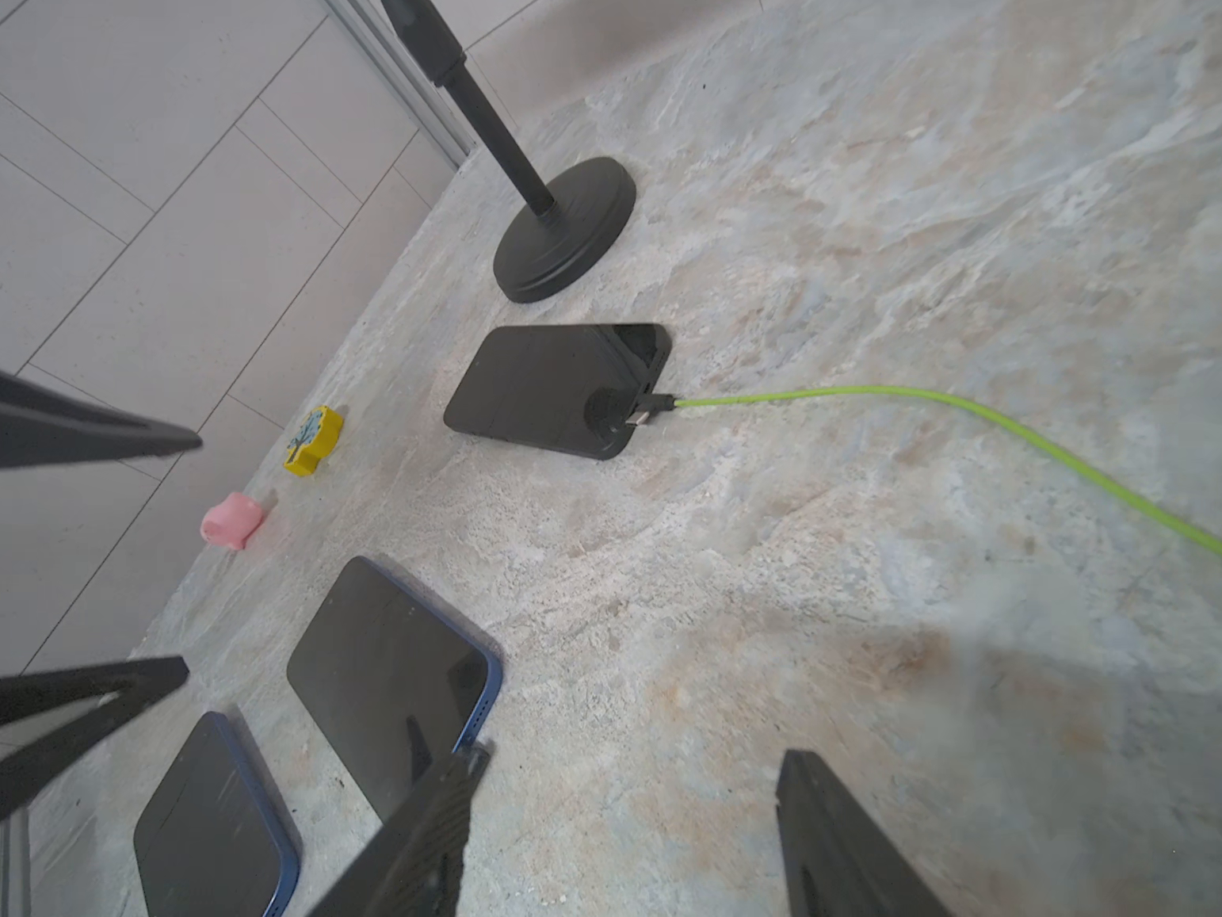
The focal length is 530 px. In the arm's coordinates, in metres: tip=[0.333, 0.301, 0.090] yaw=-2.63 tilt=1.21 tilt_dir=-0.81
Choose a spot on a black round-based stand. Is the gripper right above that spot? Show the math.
Black round-based stand: at (553, 245)
Where the gripper would land: (772, 828)
Error right in the image ≈ -0.084 m
Error up in the image ≈ 0.303 m
Image right, in the arm's axes = (cos(yaw), sin(yaw)) = (cos(-2.63), sin(-2.63)) = (-0.872, -0.490)
Image up, in the arm's axes = (-sin(yaw), cos(yaw)) = (0.490, -0.872)
Move = error right × image right + error up × image up = -0.084 × (-0.872, -0.490) + 0.303 × (0.490, -0.872) = (0.222, -0.223) m
Goal = tip + move = (0.333, 0.301) + (0.222, -0.223) = (0.555, 0.078) m
Length of the move = √(0.222² + (-0.223)²) = 0.315 m
Lined up (within 0.02 m)? 0.315 ≥ 0.02, so no
